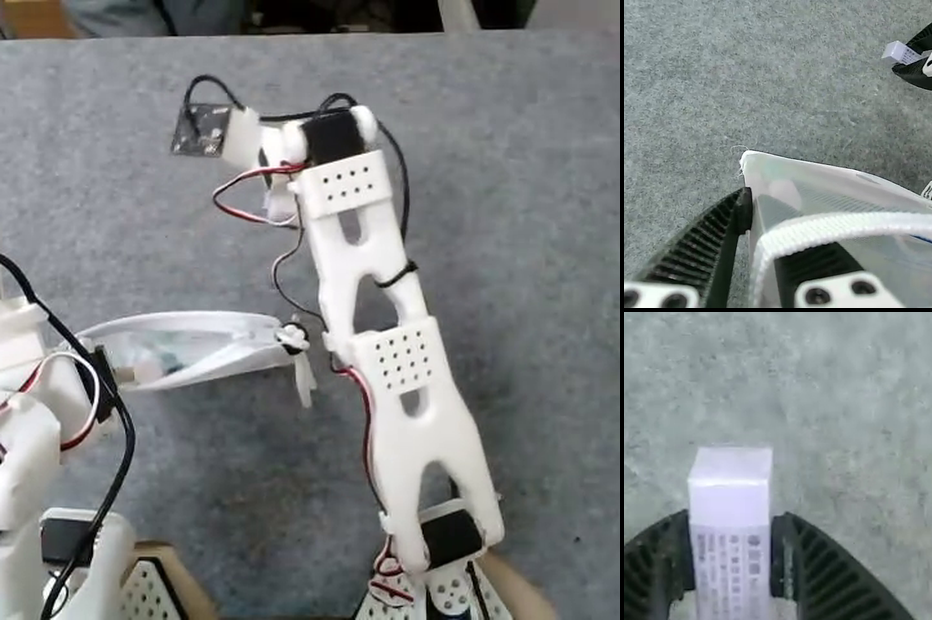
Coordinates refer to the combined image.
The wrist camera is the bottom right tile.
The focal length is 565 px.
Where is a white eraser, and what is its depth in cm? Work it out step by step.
Pixel: (733, 590)
Opposite edges: (695, 580), (768, 580)
Span in pixels = 768 - 695 = 73 px
Physical span ~ 1.7 cm
Distance = focal length * physical span / span in pixels = 565 * 1.7 / 73 = 13.2 cm
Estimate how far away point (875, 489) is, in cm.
20.5
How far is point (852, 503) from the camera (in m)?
0.204
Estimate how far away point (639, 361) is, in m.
0.170
